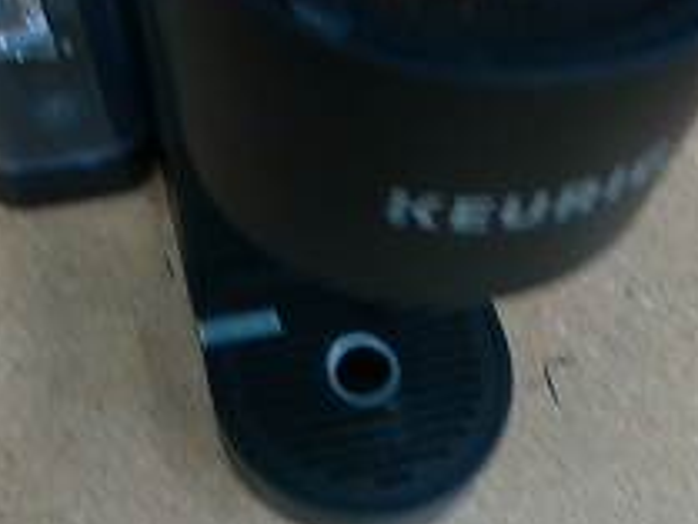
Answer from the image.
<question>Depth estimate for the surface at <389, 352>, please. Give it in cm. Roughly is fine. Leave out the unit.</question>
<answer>40</answer>
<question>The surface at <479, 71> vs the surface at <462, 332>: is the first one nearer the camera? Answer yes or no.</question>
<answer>yes</answer>
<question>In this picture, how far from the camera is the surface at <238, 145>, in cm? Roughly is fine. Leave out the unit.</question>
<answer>20</answer>
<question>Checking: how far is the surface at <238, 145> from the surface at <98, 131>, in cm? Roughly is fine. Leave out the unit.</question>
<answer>24</answer>
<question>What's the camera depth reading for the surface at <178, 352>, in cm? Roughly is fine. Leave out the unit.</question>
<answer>43</answer>
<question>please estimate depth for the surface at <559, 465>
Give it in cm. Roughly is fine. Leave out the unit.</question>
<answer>41</answer>
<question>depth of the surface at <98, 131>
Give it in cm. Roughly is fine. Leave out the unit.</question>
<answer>43</answer>
